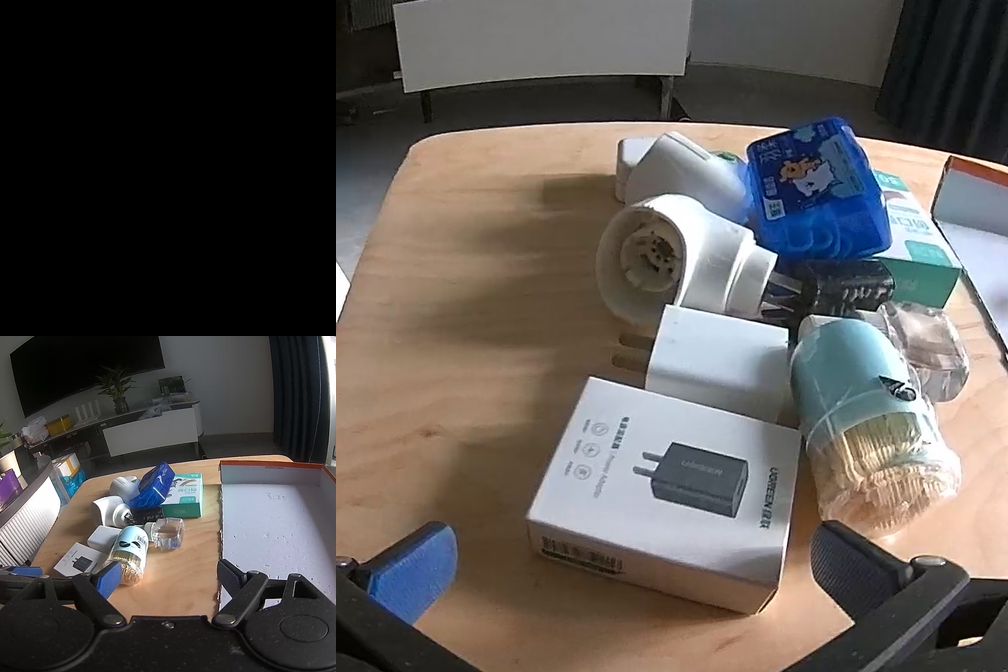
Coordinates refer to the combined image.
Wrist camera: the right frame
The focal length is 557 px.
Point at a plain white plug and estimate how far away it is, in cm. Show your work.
Pixel: (717, 359)
Endpoints: (654, 344), (790, 378)
Apparent size = √((790 − 654)² + (378 − 344)²) = 140 px
Real size ≈ 4.9 cm
Distance = focal length × real size / apparent size = 557 × 4.9 / 140 = 19.5 cm
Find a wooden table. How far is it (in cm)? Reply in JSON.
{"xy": [461, 369], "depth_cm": 21.9}
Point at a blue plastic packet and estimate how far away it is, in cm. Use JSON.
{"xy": [818, 192], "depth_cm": 22.2}
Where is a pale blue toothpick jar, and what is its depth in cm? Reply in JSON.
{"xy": [852, 414], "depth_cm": 16.3}
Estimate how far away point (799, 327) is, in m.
0.224
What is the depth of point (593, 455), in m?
0.166
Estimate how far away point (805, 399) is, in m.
0.181
